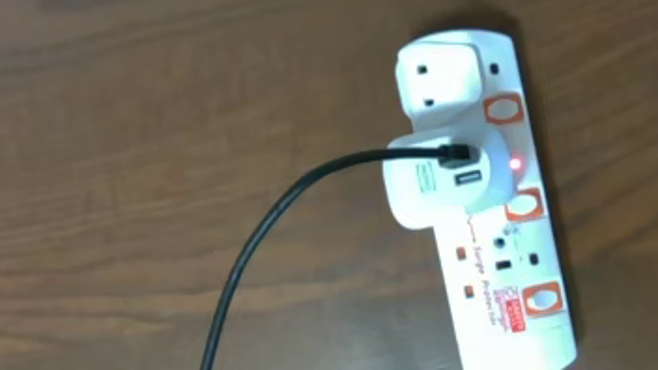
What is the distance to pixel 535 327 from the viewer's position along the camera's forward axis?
0.328 m

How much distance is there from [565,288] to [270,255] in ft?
0.638

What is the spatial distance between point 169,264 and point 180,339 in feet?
0.175

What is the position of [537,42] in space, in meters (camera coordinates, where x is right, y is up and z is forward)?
(0.127, 0.087, 0.361)

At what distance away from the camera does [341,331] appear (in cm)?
39.8

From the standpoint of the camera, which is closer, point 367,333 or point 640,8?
point 640,8

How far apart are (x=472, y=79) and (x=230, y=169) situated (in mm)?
177

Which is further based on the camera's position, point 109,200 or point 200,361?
point 109,200

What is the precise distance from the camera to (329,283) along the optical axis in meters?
0.401

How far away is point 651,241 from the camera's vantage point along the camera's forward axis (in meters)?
0.332

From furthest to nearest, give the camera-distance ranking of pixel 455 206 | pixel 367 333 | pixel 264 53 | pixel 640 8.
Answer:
pixel 264 53, pixel 367 333, pixel 640 8, pixel 455 206

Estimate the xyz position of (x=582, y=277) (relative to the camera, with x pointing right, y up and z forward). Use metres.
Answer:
(0.153, -0.055, 0.345)

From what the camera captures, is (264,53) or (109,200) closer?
(264,53)

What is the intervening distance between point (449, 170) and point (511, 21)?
11.4cm

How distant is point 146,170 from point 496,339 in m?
0.269

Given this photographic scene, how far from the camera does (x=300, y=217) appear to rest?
0.411 meters

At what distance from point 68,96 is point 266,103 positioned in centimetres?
15.6

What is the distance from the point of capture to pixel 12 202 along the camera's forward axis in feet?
1.612

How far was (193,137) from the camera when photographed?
1.444 feet

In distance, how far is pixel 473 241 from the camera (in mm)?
342

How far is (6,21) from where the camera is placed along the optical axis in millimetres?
498

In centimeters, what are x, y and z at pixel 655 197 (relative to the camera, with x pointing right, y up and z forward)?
(19.1, -0.6, 33.3)

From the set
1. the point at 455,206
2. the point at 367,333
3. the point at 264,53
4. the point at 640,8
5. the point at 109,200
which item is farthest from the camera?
the point at 109,200
